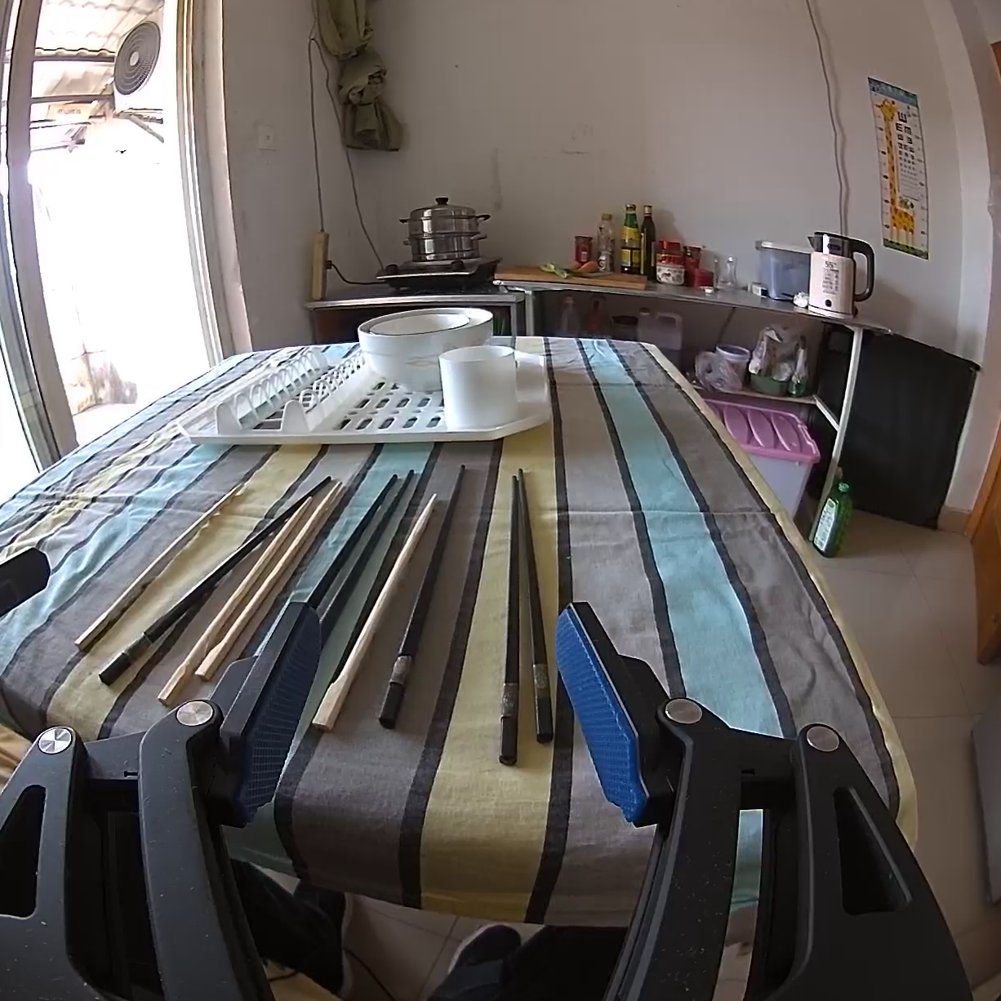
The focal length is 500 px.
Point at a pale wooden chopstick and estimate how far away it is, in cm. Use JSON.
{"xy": [340, 689], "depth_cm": 20.8}
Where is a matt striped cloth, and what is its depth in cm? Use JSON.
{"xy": [652, 523], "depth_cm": 30.7}
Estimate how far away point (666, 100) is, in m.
1.210
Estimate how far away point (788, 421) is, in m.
1.344
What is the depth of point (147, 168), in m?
2.049
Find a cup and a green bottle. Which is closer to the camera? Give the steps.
Cup: pixel (480, 398), depth ≈ 42.2 cm
Green bottle: pixel (834, 519), depth ≈ 116.9 cm
Compare the depths: 42.2 < 116.9
Answer: cup
